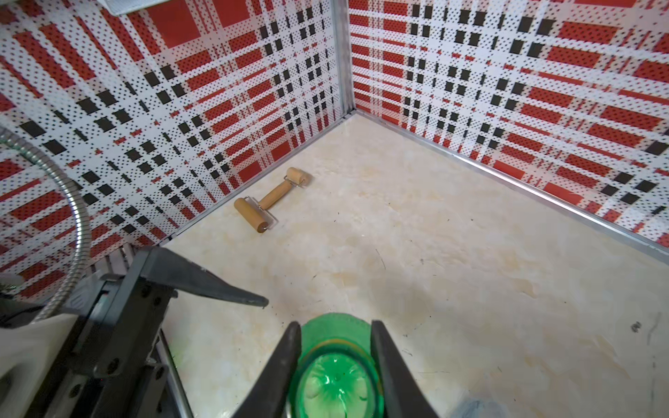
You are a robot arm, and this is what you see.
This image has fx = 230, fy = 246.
For this image, determine the depth of the wooden double roller near <271, 199>. Round it. Write numbers in words.
Twenty-three inches.
Tell me the distance between the wooden double roller near <271, 199> and point <156, 315>. Round it. Write numbers in words.
Sixteen inches.
How far away from the viewer does point <564, 211> sit? Round it. Write numbers in words.
Nineteen inches.
Compare the depth of point <65, 347> and point <218, 90>. Which is farther?
Point <218, 90>.
